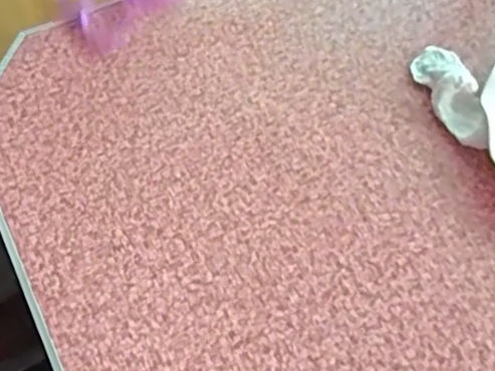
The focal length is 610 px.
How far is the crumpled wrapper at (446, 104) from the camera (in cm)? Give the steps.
Edges: (424, 49), (486, 149)
Physical size: about 8.7 cm
Size in the image = sqrt((486 - 424)^2 + (149 - 49)^2) = 118 px
Distance = focal length * physical size / size in the image = 610 * 8.7 / 118 = 45.0 cm
